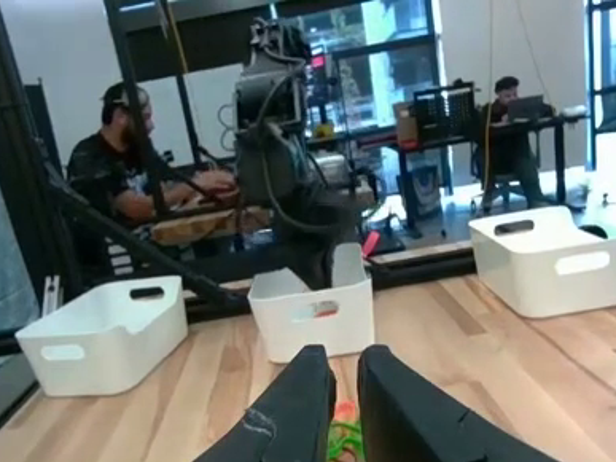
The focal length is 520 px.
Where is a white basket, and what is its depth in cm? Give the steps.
Location: (97, 343)
Edge pixels: (37, 378), (182, 302)
Size in the image = sqrt((182 - 37)^2 + (378 - 302)^2) = 164 px
Actual size ≈ 19.6 cm
Depth = focal length * actual size / size in the image = 520 * 19.6 / 164 = 62.1 cm
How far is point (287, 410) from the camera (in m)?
0.075
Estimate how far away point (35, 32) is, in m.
3.343
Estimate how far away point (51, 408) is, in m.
0.586
